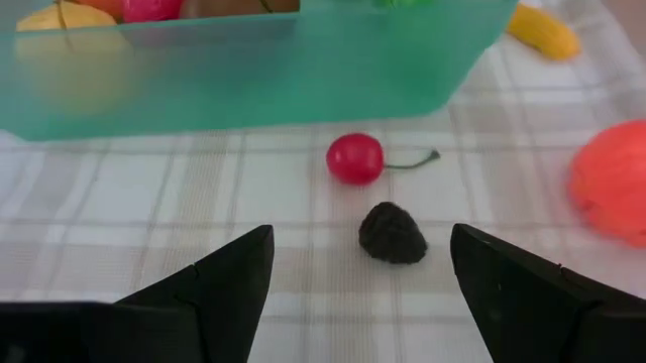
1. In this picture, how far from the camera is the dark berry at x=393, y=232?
~13.1 cm
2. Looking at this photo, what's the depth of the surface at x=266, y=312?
~12.9 cm
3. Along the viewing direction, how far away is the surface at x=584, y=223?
~13.9 cm
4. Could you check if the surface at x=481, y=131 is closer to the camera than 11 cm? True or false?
False
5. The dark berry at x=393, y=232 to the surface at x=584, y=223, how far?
~8.5 cm
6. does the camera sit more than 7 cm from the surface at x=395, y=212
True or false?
True
